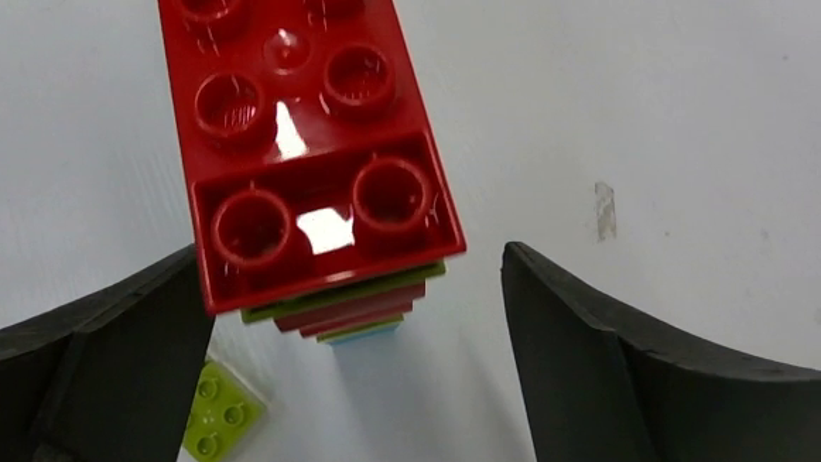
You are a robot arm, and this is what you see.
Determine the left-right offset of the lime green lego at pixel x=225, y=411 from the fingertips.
left by 2.4 inches
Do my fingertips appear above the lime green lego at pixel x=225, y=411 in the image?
yes
